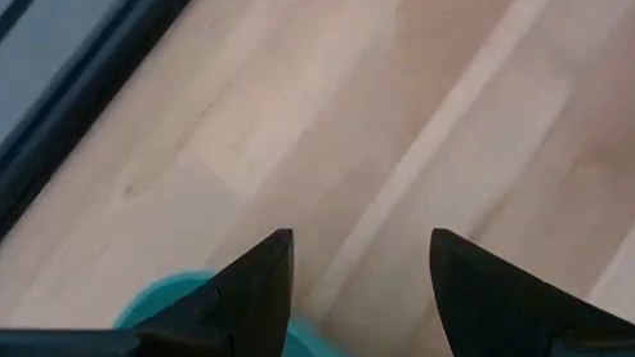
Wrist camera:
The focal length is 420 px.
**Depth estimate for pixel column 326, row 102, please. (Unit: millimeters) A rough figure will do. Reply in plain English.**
Estimated at 210 mm.

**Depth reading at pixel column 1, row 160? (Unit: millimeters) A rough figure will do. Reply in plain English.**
224 mm or so.

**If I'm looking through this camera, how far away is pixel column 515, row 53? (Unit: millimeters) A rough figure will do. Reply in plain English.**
Around 199 mm.

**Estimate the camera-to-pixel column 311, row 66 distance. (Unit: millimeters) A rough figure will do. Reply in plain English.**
Roughly 216 mm.

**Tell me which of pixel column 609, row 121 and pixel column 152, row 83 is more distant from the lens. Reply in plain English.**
Pixel column 152, row 83 is the farther one.

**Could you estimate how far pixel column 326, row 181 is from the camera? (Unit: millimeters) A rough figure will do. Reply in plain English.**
Roughly 201 mm from the viewpoint.

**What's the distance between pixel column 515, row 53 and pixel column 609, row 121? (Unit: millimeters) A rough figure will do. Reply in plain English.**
Best guess: 52 mm.

